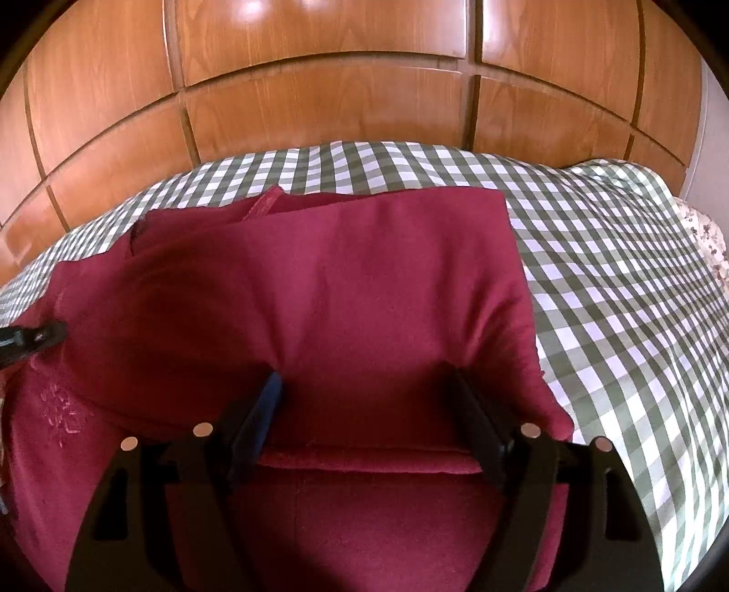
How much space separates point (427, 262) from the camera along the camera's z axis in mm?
137

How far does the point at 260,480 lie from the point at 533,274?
0.626 ft

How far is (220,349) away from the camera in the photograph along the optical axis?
0.116 meters

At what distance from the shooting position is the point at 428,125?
0.327 m

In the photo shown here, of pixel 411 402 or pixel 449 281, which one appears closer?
pixel 411 402

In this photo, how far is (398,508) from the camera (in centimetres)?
7.9

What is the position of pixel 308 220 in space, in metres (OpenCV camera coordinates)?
(-0.032, -0.047, 0.153)

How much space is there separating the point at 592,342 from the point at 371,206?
0.507ft

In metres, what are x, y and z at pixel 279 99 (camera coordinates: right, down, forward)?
(-0.107, -0.256, 0.272)

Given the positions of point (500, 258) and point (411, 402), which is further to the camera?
point (500, 258)

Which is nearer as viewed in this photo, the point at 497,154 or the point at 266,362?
the point at 266,362

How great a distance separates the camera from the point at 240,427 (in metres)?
0.075

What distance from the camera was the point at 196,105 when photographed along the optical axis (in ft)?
0.818

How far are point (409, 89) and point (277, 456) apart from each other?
402 mm

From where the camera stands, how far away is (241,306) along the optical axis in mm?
129

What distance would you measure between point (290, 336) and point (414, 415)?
6.4cm

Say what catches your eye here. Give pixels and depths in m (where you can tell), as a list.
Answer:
- maroon garment (346, 291): 0.132 m
- checked bedspread (615, 282)

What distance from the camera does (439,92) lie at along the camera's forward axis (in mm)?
288
